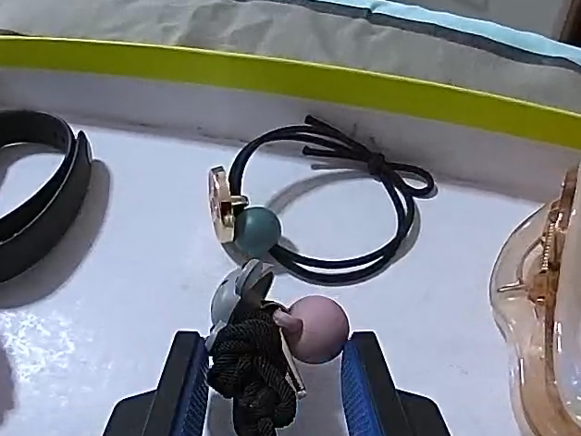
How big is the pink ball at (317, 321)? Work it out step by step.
Real size ≈ 1.5 cm
Endpoints: (317, 295), (317, 363)
Size in pixels = 363 - 295 = 68 px
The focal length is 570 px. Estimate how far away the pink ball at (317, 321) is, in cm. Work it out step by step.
Depth = focal length × real size / size in pixels = 570 × 1.5 / 68 = 12.6 cm
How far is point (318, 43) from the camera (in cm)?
21.7
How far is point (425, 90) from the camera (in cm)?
15.5
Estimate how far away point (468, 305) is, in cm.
14.6
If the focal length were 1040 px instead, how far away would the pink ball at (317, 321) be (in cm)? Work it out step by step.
Depth = focal length × real size / size in pixels = 1040 × 1.5 / 68 = 22.9 cm
